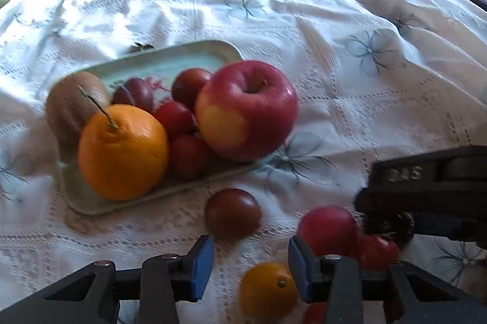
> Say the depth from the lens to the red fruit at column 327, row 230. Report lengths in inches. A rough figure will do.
8 in.
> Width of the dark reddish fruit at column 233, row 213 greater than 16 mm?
Yes.
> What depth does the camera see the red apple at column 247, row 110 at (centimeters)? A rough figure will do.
20 cm.
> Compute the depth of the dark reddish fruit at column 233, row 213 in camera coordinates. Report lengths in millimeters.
203 mm.
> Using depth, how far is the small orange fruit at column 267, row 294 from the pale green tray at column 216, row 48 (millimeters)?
243 mm.
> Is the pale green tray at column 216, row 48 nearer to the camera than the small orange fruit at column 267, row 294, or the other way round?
The small orange fruit.
